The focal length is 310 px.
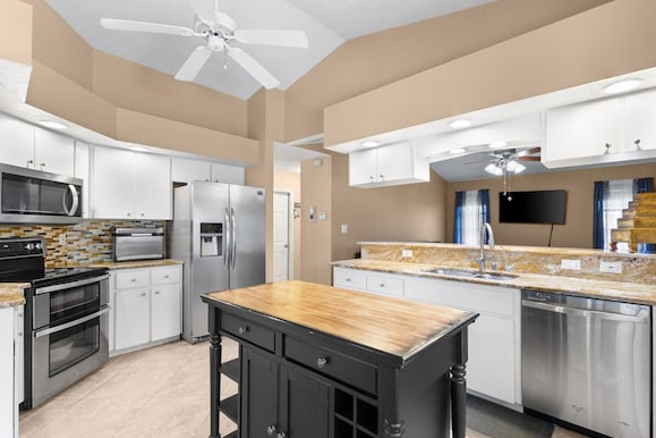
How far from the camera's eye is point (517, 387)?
2.12 m

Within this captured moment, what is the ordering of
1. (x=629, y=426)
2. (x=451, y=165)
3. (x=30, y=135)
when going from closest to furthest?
(x=629, y=426) < (x=30, y=135) < (x=451, y=165)

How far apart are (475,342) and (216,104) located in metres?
4.20

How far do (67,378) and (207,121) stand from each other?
3173 mm

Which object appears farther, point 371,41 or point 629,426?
point 371,41

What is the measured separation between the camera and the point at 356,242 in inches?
170

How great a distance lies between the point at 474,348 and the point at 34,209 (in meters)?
3.68

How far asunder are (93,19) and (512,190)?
732cm

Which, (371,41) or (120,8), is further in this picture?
(371,41)

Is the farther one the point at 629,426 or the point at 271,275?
the point at 271,275

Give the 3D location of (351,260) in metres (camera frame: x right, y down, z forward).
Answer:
(0.31, 0.53, 3.92)

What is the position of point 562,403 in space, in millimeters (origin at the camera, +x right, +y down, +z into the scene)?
(1529, 1199, 1952)

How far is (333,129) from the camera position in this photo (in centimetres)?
331

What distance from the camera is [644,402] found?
1.68 meters

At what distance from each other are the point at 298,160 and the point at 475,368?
3795 millimetres

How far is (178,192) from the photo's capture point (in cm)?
380

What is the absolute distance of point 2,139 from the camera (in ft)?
7.90

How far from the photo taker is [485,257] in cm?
289

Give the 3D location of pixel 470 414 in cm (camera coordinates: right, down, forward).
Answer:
(103, 140, 216)

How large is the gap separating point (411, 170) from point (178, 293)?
9.66 ft

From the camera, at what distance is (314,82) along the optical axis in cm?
400

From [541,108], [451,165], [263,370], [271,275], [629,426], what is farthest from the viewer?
[451,165]

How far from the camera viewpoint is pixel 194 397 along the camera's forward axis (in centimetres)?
243
